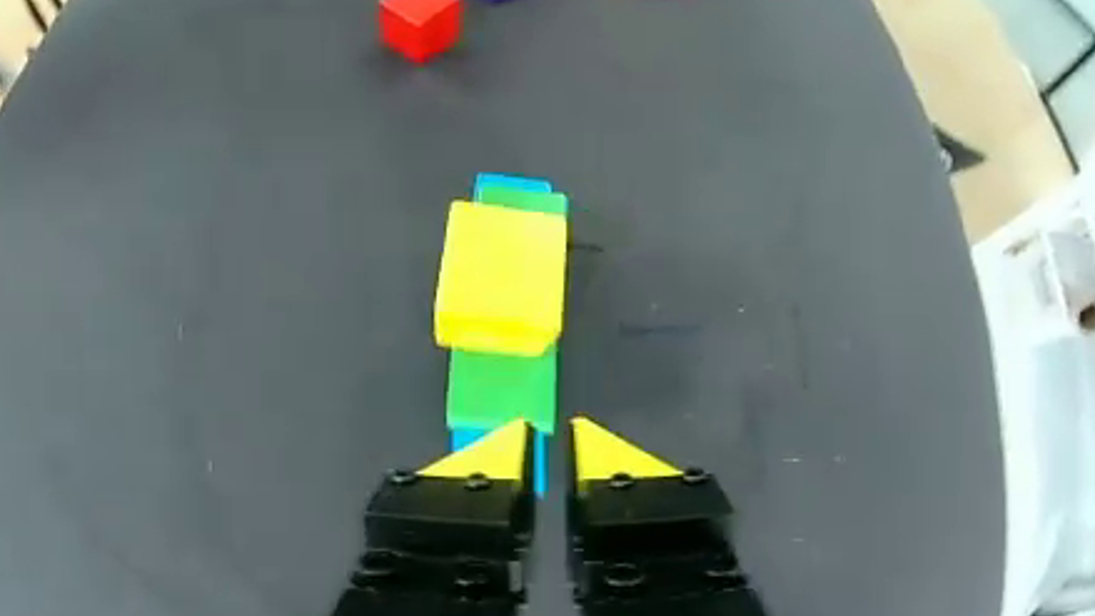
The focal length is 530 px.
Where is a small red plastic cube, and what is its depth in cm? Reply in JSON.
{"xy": [417, 8], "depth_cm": 23.7}
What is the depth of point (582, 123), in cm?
26.1
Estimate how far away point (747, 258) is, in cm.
24.8
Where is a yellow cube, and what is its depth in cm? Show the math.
Pixel: (500, 278)
Opposite edges: (439, 272), (563, 289)
Span in the image = √((563 − 439)² + (289 − 272)²) = 125 px
Physical span ≈ 2.9 cm
Depth = focal length × physical span ÷ span in the image = 530 × 2.9 ÷ 125 = 12.3 cm
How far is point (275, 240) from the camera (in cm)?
20.1
